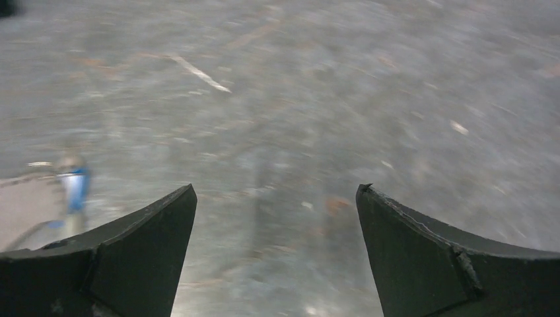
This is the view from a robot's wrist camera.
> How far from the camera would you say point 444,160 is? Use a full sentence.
Point 444,160 has a depth from the camera of 9.0 inches.
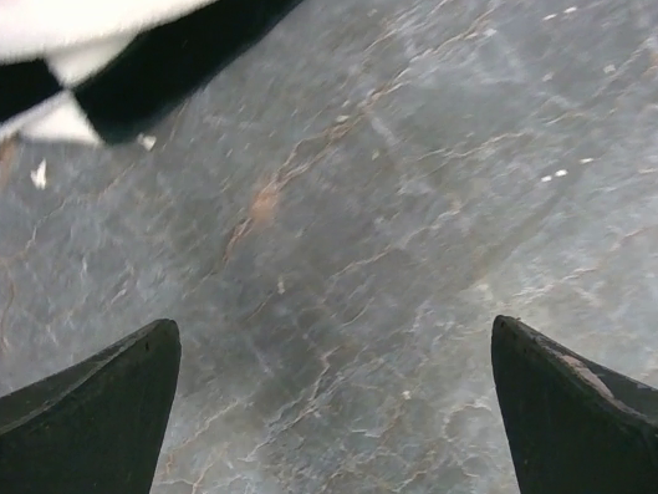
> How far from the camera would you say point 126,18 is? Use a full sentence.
Point 126,18 has a depth from the camera of 7.6 inches.
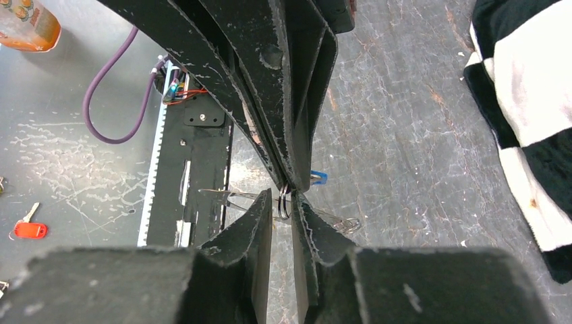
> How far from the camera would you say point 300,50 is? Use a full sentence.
Point 300,50 has a depth from the camera of 5.0 inches.
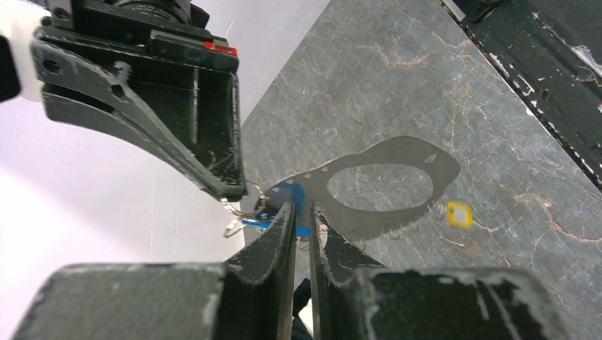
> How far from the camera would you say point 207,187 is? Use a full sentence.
Point 207,187 has a depth from the camera of 6.2 inches.
